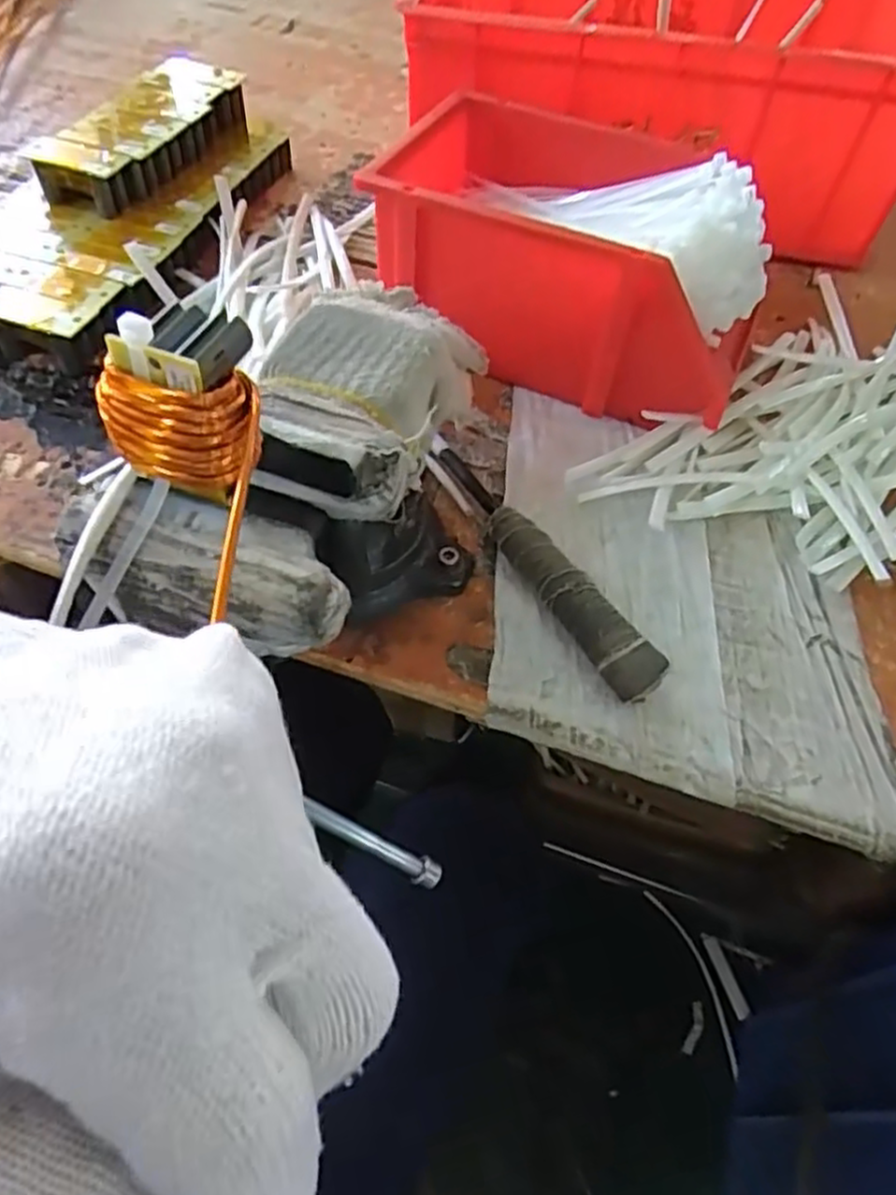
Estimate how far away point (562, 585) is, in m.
0.39
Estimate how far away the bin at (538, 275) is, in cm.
48.9
